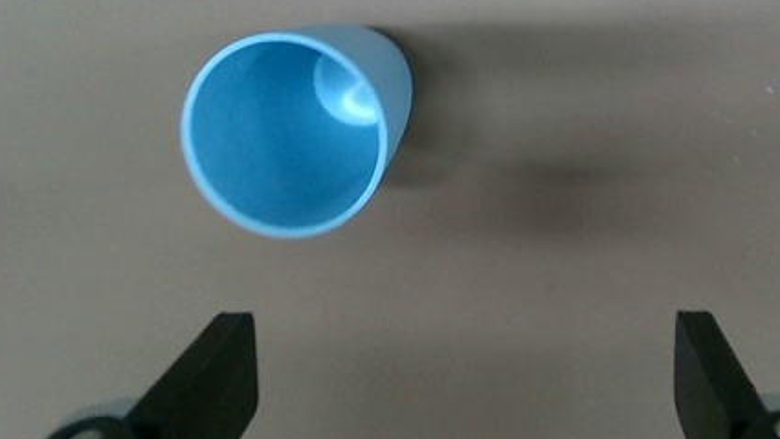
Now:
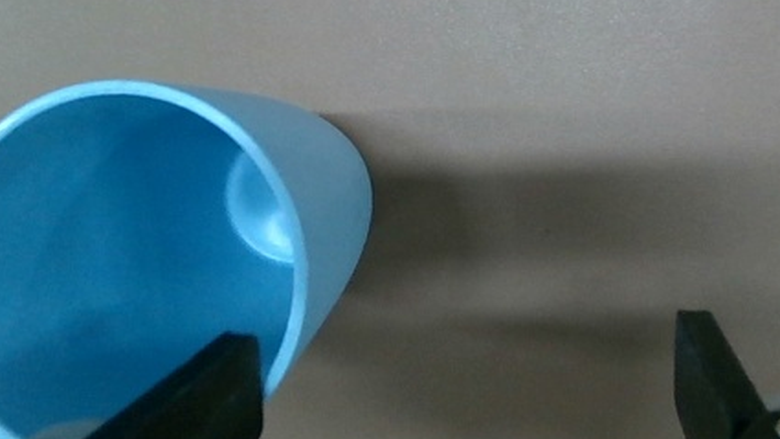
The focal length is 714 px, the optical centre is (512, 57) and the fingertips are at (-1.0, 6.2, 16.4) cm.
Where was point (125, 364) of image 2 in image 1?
[299, 192]
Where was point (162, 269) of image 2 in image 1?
[285, 138]
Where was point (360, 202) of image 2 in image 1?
[407, 86]
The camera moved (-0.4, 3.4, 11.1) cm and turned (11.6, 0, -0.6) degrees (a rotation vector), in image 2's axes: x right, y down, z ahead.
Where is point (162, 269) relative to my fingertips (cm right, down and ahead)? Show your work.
In image 1: (285, 138)
Lens distortion: small
Without the rotation = (285, 138) rotated by (-11.6, 0, 0.6) degrees = (273, 287)
Disparity in x = 273 - 162 = 111 px
Pixels from centre = 273 - 512 = -239 px
Depth = (focal length * move right - pixels from centre * move ahead) / disparity = (714 * (-0.4) - (-239) * 11.1) / 111 = (-285.6 - (-2652.9)) / 111 = 2367.3 / 111 = 21.3 cm
Right of the camera = (x - centre x) * depth / focal length = (162 - 512) * 21.3 / 714 = -10.4 cm
Down from the camera = (y - centre y) * depth / focal length = (269 - 57) * 21.3 / 714 = 6.3 cm
From the fingertips = (right, down, depth) - fingertips = (-10.4, 6.3, 21.3) - (-1.0, 6.2, 16.4) = (-9.4, 0.1, 4.9) cm
If I closed now, would that point be between the fingertips? no
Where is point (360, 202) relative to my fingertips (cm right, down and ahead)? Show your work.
In image 1: (407, 86)
Lens distortion: small
Without the rotation = (407, 86) rotated by (-11.6, 0, 0.6) degrees = (403, 233)
Disparity in x = 403 - 360 = 43 px
Pixels from centre = 403 - 512 = -109 px
Depth = (focal length * move right - pixels from centre * move ahead) / disparity = (714 * (-0.4) - (-109) * 11.1) / 43 = (-285.6 - (-1209.9)) / 43 = 924.3 / 43 = 21.5 cm
Right of the camera = (x - centre x) * depth / focal length = (360 - 512) * 21.5 / 714 = -4.6 cm
Down from the camera = (y - centre y) * depth / focal length = (202 - 57) * 21.5 / 714 = 4.4 cm
From the fingertips = (right, down, depth) - fingertips = (-4.6, 4.4, 21.5) - (-1.0, 6.2, 16.4) = (-3.6, -1.8, 5.1) cm
If I closed now, would that point be between the fingertips? no
